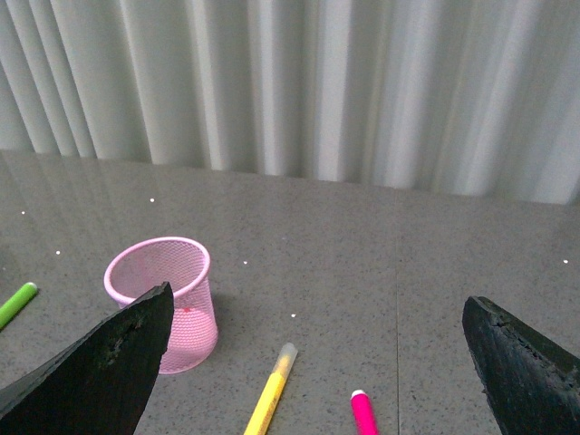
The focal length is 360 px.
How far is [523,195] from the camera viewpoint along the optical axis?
632 millimetres

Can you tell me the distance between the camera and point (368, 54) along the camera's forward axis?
1.915 ft

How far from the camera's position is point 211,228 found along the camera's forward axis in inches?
21.29

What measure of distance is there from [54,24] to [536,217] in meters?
0.89

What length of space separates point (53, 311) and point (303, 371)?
0.939ft

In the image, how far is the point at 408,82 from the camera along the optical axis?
0.58 metres

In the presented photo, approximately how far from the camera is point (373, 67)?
0.60 metres

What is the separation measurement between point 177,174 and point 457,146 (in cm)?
51.7

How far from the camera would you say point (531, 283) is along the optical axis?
43.9 centimetres

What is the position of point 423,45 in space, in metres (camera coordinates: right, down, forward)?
(0.204, -0.268, 0.546)

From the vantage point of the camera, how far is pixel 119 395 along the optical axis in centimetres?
7.5

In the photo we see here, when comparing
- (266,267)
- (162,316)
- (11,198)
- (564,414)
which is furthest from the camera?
(11,198)

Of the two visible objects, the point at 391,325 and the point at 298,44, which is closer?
the point at 391,325

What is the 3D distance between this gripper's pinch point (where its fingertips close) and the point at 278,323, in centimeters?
29.8

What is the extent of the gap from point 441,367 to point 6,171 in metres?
0.83

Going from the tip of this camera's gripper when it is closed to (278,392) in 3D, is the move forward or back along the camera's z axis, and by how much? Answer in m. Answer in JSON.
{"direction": "forward", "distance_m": 0.209}

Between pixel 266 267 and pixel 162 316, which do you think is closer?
pixel 162 316

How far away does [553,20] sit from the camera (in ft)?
1.65

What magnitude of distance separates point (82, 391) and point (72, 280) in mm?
447

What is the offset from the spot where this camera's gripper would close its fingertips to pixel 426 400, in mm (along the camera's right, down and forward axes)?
(110, 132, 210)

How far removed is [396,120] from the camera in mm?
620

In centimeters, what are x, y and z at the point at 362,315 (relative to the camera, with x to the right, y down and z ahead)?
(7.9, 10.3, 39.3)

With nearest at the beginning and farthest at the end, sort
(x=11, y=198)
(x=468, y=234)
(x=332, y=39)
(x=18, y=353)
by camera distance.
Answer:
(x=18, y=353) < (x=468, y=234) < (x=332, y=39) < (x=11, y=198)

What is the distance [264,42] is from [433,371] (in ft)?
1.76

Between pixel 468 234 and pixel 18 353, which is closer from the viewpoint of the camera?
pixel 18 353

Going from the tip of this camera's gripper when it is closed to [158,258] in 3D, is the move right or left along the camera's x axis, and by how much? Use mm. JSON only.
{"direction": "left", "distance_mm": 136}

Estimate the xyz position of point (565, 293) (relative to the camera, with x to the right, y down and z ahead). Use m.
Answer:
(0.327, 0.085, 0.424)
